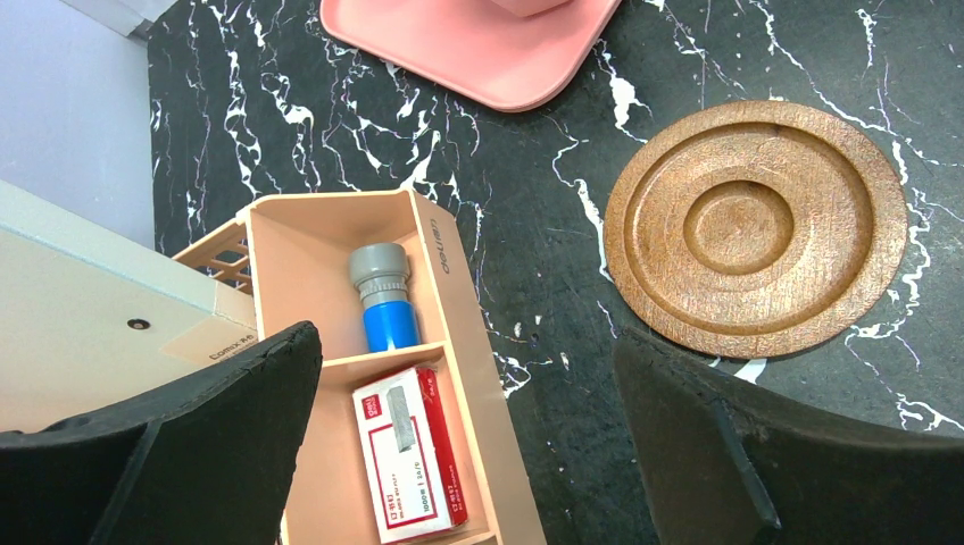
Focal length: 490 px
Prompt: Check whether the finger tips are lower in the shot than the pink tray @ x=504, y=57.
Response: Yep.

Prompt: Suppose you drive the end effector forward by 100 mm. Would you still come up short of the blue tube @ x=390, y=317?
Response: nope

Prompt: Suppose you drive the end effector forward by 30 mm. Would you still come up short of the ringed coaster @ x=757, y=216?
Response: yep

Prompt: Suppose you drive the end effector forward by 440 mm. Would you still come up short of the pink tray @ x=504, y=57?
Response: nope

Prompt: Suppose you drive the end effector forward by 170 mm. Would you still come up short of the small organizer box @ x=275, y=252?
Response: nope

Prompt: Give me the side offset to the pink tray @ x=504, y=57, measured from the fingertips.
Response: From here, 2.0 cm right.

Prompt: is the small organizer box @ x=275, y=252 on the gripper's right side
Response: nope

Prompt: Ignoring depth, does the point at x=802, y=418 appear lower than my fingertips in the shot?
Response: Yep.

